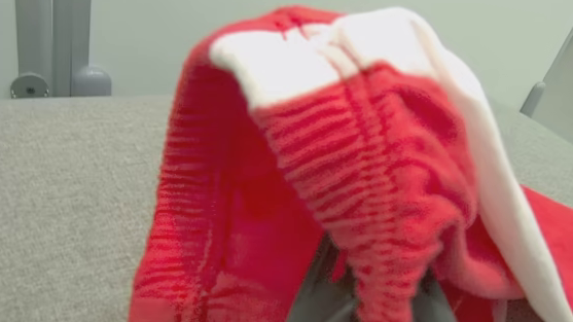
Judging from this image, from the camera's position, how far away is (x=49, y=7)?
21.82 inches

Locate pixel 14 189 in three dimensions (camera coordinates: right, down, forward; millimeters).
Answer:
(-119, 13, 233)

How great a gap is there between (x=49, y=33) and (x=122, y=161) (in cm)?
36.6

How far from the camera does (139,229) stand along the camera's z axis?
0.23 metres

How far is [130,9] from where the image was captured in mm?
599

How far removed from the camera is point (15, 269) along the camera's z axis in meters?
0.19

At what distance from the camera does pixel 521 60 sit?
101.2 centimetres

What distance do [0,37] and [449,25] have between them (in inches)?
26.00

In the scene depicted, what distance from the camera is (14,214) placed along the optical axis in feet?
0.72

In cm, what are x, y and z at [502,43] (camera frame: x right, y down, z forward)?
(42.5, -23.3, 95.8)

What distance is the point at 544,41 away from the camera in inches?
39.94

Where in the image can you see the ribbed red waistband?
[369,178]

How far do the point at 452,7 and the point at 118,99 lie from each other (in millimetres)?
666

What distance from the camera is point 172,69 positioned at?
0.67 m

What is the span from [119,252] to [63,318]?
1.47 inches
